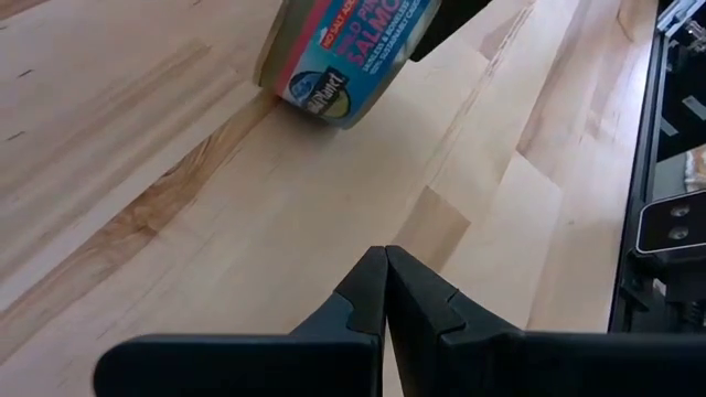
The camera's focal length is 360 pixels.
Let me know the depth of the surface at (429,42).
15.0 centimeters.

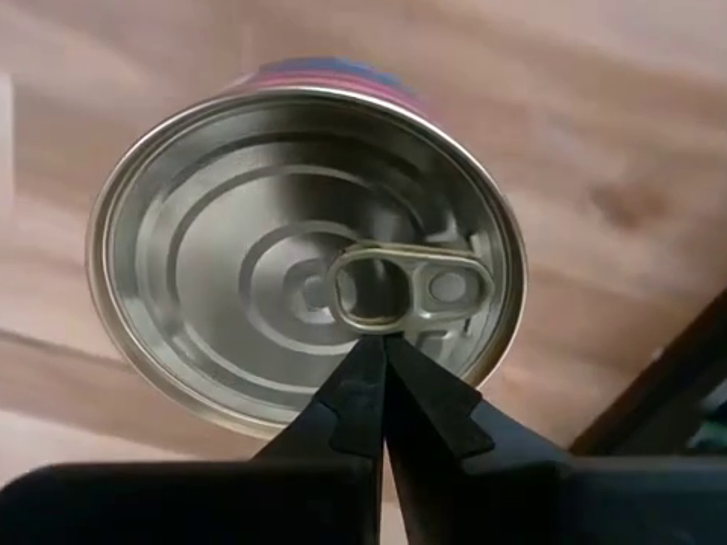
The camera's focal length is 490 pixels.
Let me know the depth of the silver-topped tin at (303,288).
11.8 centimeters.

